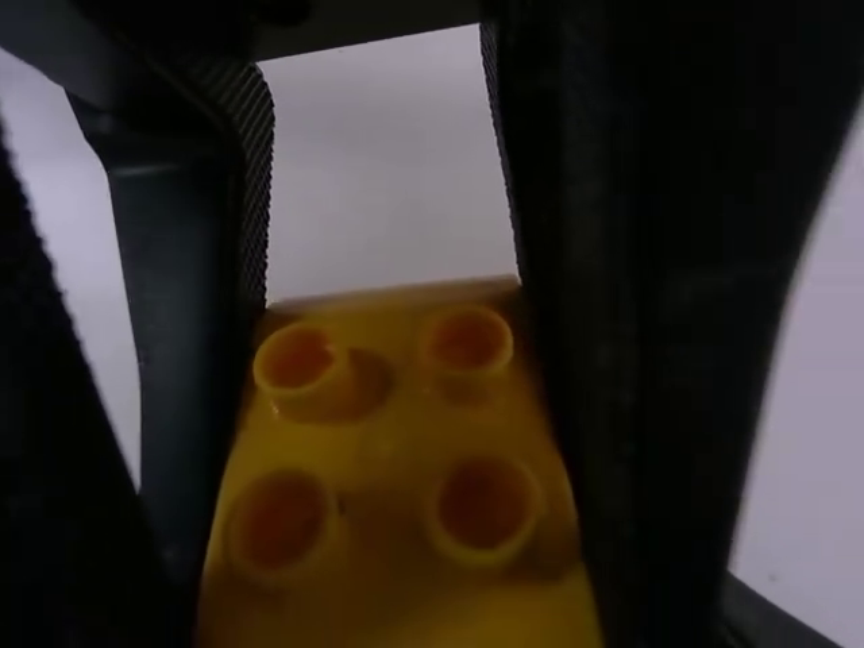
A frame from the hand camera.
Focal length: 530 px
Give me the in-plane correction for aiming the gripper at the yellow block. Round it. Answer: left by 0 cm and up by 3 cm
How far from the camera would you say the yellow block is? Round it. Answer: around 5 cm
